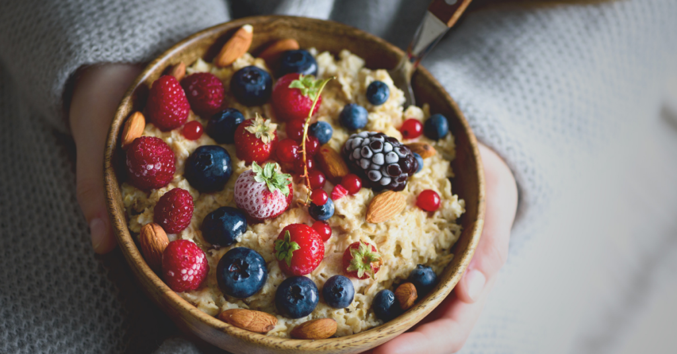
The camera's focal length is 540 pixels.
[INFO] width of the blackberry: 2.1 centimeters
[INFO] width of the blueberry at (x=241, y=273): 1.8 centimeters
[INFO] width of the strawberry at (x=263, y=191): 2.1 centimeters
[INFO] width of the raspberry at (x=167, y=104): 1.7 centimeters
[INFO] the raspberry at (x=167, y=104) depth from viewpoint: 20.8 centimeters
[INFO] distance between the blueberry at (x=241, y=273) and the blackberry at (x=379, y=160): 6.8 centimeters
